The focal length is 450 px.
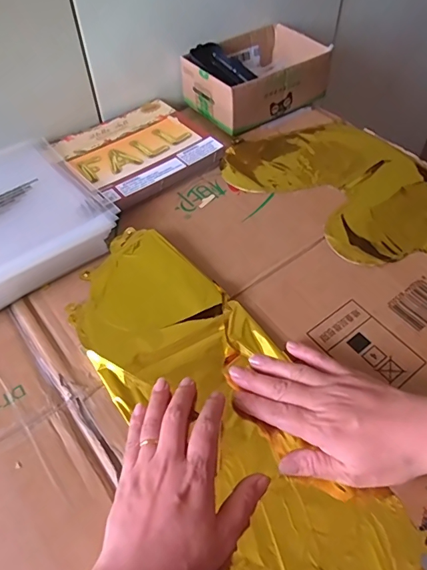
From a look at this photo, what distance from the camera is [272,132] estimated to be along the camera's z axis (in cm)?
64.0

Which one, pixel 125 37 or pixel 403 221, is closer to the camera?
pixel 403 221

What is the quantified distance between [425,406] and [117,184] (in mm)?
410

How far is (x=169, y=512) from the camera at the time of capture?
296 millimetres

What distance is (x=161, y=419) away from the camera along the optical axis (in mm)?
351

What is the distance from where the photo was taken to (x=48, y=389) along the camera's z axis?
1.315ft

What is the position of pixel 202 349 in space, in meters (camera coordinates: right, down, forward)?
(-0.010, 0.060, 0.417)

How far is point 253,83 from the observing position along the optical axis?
0.59 m

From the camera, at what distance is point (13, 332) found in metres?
0.44

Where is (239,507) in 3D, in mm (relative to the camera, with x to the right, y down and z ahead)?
(18, 158, 318)

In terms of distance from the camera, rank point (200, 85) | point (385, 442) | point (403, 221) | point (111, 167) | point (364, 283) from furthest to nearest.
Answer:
point (200, 85) → point (111, 167) → point (403, 221) → point (364, 283) → point (385, 442)

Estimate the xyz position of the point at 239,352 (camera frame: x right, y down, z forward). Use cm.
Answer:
(2.4, 6.3, 41.4)

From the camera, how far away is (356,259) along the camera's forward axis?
0.48 meters

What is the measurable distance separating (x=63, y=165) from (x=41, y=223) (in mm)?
105

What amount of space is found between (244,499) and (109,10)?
2.133ft

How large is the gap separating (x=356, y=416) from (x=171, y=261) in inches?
9.55

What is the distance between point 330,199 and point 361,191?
0.143ft

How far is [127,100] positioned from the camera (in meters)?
0.71

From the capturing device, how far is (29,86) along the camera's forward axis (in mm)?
703

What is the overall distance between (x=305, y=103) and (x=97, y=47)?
0.32 m

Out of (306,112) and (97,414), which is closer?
(97,414)

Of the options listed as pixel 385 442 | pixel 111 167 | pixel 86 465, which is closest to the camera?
pixel 385 442

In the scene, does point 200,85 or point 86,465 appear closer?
point 86,465
